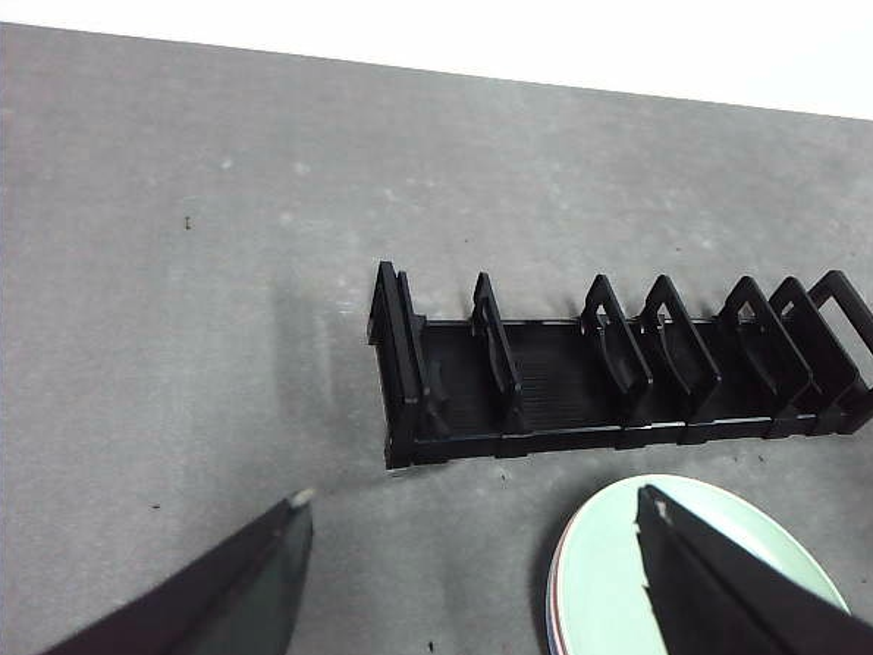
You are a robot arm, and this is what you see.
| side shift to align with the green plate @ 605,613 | right: 79 millimeters |
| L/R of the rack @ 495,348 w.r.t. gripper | right |
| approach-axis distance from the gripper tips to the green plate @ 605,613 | 226 millimeters |
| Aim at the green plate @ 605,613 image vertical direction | down |
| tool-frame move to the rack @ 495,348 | right: 12 millimeters / down: 88 millimeters / forward: 320 millimeters |
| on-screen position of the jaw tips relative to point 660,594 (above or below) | above |
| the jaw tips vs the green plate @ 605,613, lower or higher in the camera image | higher |
